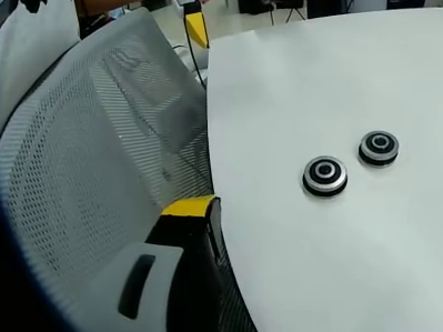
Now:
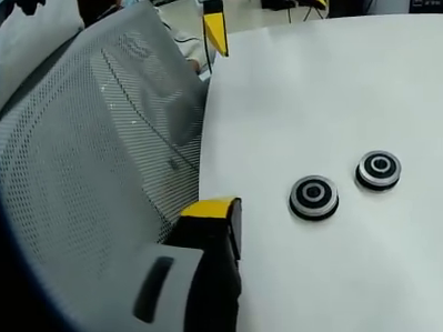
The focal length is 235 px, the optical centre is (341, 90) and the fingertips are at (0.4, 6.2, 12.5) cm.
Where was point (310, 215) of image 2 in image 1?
[323, 191]
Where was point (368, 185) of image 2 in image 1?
[370, 161]
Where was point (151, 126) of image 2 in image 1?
[154, 130]
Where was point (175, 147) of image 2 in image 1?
[177, 149]
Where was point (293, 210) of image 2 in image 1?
[307, 187]
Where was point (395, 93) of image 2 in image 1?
[384, 82]
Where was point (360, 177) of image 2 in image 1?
[363, 153]
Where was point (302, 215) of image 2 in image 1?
[315, 192]
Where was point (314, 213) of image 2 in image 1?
[327, 189]
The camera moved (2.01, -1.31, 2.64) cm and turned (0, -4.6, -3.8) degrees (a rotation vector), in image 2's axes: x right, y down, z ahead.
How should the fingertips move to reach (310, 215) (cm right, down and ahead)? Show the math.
In image 1: (323, 191)
Lens distortion: too large to triangulate
Depth by eye ≈ 17.6 cm
Right of the camera ≈ -2.6 cm
Down from the camera ≈ 10.5 cm
Offset = (right, down, depth) - fingertips = (-2.6, 10.5, 17.6) - (0.4, 6.2, 12.5) = (-3.0, 4.3, 5.1) cm
Would closing now pinch that exact spot? no
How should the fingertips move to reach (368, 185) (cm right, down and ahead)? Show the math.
In image 1: (370, 161)
Lens distortion: too large to triangulate
Depth by eye ≈ 21.0 cm
Right of the camera ≈ 2.5 cm
Down from the camera ≈ 9.1 cm
Offset = (right, down, depth) - fingertips = (2.5, 9.1, 21.0) - (0.4, 6.2, 12.5) = (2.1, 2.9, 8.5) cm
Would closing now pinch that exact spot? no
